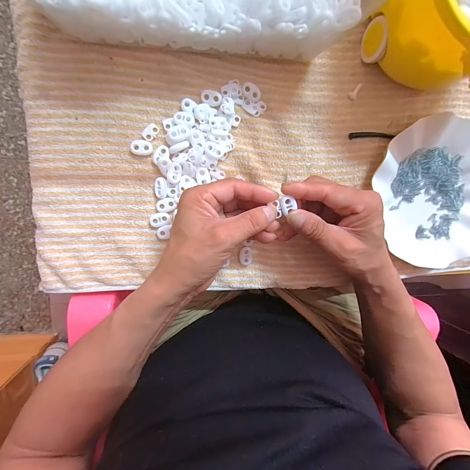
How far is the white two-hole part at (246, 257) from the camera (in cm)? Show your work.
Edge pixels: (245, 246), (245, 266)
True size: about 2.4 cm
Size in the image = 266 - 246 = 20 px
Focal length: about 250 px
Depth = focal length * true size / size in the image = 250 * 2.4 / 20 = 30.0 cm
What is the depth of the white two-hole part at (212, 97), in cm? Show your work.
Edge pixels: (200, 98), (222, 98)
True size: about 2.4 cm
Size in the image = 222 - 200 = 22 px
Depth = focal length * true size / size in the image = 250 * 2.4 / 22 = 27.3 cm
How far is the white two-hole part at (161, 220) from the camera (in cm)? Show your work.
Edge pixels: (149, 221), (171, 221)
True size: about 2.5 cm
Size in the image = 171 - 149 = 22 px
Depth = focal length * true size / size in the image = 250 * 2.5 / 22 = 28.4 cm
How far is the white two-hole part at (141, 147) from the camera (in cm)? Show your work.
Edge pixels: (129, 147), (153, 147)
True size: about 2.5 cm
Size in the image = 153 - 129 = 24 px
Depth = focal length * true size / size in the image = 250 * 2.5 / 24 = 26.0 cm
